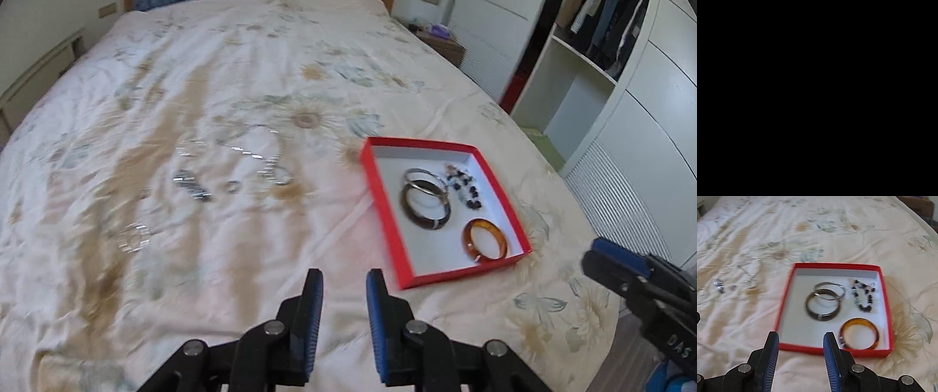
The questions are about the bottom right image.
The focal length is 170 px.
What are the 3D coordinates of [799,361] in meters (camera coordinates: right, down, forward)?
(-0.029, 0.116, 0.270)

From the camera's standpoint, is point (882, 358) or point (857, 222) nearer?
point (882, 358)

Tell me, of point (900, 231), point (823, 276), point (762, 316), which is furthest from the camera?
point (900, 231)

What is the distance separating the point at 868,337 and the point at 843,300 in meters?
0.098

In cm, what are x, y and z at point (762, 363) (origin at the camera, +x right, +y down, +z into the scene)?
(-2.9, 3.8, 8.2)

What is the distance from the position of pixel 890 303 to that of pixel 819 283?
0.169 metres

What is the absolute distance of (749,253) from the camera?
0.531m

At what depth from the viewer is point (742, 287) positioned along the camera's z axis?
41.9 centimetres

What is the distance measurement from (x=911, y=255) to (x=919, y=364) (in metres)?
0.313

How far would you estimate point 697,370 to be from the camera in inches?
9.67

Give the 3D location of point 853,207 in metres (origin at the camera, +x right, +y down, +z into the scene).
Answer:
(0.195, -0.437, 0.761)

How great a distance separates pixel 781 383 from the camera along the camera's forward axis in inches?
9.57

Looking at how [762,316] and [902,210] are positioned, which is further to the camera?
[902,210]

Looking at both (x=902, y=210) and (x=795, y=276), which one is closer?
(x=795, y=276)

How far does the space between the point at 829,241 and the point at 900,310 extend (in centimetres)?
31.1

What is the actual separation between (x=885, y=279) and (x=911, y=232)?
0.313m

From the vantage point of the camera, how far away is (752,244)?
581mm

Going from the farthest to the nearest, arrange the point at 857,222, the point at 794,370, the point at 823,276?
the point at 857,222 → the point at 823,276 → the point at 794,370

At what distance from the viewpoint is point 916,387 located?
6.4 centimetres

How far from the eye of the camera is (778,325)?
30.6 centimetres

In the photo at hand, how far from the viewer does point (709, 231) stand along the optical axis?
31.51 inches

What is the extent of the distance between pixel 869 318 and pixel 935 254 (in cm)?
32.7

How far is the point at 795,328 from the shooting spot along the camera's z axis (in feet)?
1.063
